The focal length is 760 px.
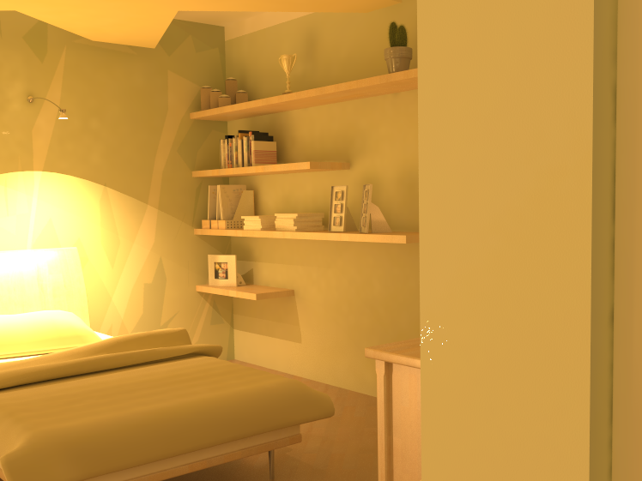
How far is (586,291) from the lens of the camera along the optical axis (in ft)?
3.58

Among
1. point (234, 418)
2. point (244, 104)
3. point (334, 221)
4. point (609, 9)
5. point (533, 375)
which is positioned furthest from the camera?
point (244, 104)

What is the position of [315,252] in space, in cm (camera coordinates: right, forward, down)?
(-3, 480, 8)

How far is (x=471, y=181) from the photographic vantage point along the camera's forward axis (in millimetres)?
1249

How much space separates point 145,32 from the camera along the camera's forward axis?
178 inches

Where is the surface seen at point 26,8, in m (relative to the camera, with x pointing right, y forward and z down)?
(-1.49, 3.95, -1.18)

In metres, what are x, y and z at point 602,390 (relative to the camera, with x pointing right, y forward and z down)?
(0.42, 1.12, 0.22)

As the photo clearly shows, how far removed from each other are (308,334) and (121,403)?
2197 millimetres

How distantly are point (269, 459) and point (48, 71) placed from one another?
2.89 metres

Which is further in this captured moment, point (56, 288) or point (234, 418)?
point (56, 288)

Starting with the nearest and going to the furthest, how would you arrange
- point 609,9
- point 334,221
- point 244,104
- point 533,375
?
point 609,9 → point 533,375 → point 334,221 → point 244,104

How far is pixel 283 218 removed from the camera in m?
4.66

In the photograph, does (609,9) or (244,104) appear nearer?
(609,9)

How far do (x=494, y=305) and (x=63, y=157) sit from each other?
4.07m

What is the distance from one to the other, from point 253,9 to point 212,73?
1.47 meters

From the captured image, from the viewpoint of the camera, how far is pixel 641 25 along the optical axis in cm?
107

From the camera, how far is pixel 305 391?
3.05m

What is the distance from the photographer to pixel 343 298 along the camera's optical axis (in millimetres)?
4609

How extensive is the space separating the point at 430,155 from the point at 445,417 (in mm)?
459

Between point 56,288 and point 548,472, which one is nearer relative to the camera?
point 548,472

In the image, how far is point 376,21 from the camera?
428cm

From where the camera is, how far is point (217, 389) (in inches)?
117

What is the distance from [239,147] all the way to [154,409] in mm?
2569
